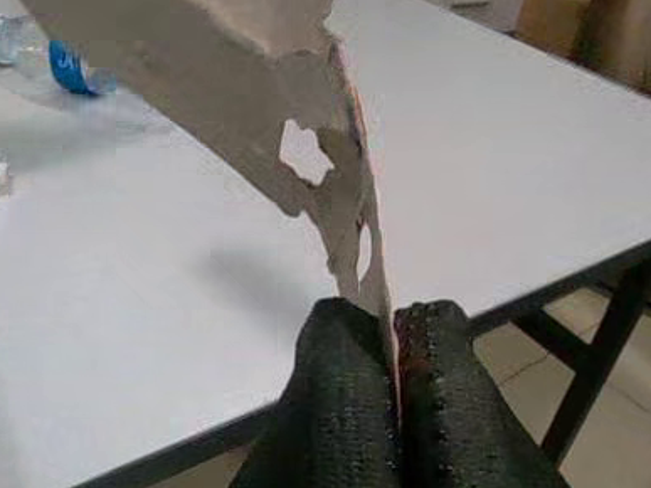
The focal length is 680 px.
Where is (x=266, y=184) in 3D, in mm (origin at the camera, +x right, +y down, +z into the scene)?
(-11, -11, 129)

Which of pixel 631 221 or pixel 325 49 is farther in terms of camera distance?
pixel 631 221

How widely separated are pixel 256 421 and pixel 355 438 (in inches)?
7.61

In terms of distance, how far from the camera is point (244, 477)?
0.067 m

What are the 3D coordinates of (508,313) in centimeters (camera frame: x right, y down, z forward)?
(9.1, 3.5, 33.3)

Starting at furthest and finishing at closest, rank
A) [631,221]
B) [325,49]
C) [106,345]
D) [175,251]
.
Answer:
[631,221] > [175,251] > [106,345] > [325,49]

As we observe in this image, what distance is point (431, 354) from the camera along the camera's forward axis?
3.21 inches

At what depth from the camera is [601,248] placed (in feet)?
1.242

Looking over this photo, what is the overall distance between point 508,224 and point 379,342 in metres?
0.315

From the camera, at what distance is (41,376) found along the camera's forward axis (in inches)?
9.58

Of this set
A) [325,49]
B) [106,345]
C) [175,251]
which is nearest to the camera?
[325,49]

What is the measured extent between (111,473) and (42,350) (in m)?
0.063

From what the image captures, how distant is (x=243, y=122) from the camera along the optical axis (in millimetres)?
119

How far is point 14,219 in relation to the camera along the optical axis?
0.322 meters

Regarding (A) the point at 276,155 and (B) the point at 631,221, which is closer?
(A) the point at 276,155

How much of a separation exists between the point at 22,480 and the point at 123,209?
16.1 cm

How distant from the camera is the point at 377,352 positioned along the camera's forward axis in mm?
81

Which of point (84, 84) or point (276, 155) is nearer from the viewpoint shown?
point (276, 155)

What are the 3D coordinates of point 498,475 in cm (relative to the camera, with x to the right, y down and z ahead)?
(1.6, 2.2, 6.3)

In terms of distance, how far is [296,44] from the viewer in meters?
0.105

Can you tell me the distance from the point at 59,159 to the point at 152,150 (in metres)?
0.050

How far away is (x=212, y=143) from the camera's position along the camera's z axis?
127mm
